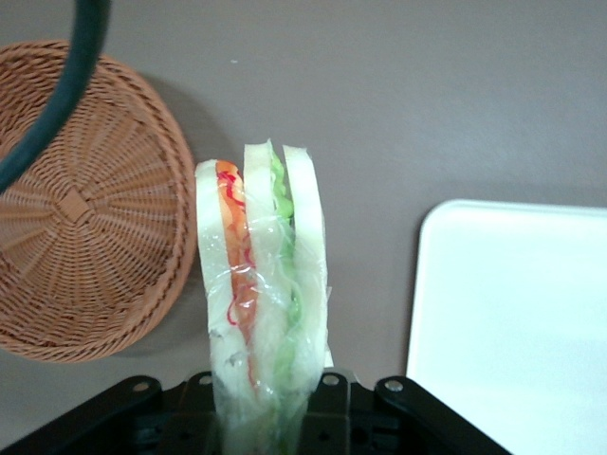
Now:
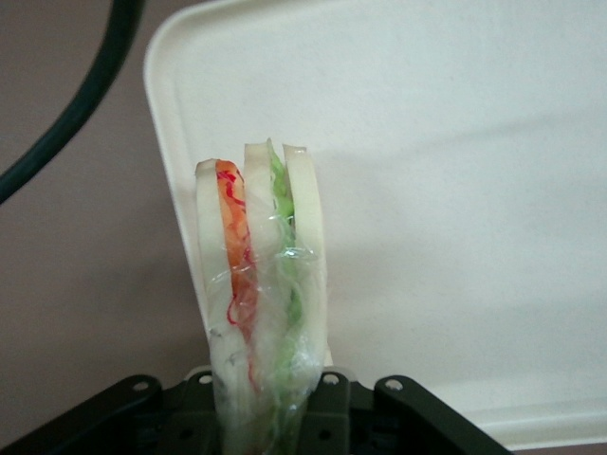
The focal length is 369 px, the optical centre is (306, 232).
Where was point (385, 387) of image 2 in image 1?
on the gripper
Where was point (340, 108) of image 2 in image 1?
[525, 269]
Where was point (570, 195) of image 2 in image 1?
out of view
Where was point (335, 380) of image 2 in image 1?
on the gripper
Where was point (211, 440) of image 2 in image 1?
on the gripper
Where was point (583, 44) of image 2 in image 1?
out of view
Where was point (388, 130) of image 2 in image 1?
[549, 289]
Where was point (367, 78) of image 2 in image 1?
[546, 258]
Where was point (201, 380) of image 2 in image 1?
on the gripper
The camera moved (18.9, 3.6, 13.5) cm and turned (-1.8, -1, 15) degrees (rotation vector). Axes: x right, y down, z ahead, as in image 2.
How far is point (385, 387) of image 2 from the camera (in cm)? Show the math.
In image 1: it moves with the camera, so can't triangulate
Estimated depth ≈ 10.3 cm
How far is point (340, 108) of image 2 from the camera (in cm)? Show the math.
In image 1: (525, 269)
Lens distortion: small
With the camera's turn undone = (525, 269) rotated by (1.8, 1, -15) degrees = (534, 198)
Parallax in x = 534 − 340 = 194 px
Pixels from centre = 534 − 306 = 228 px
Depth = (focal length × move right − pixels from centre × move ahead) / parallax = (369 × 18.9 − 228 × 13.5) / 194 = (6974.1 − 3078) / 194 = 3896.1 / 194 = 20.1 cm
